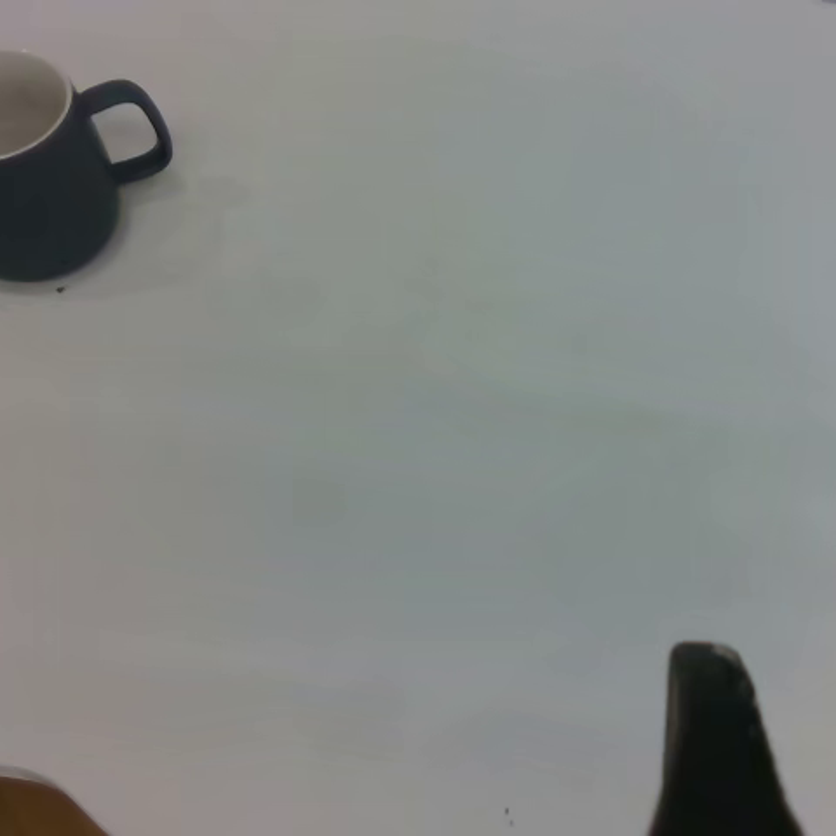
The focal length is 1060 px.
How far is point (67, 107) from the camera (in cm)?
49.6
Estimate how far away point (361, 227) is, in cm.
59.2
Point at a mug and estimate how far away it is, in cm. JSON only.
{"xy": [37, 166], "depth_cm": 49.2}
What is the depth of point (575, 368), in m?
0.558
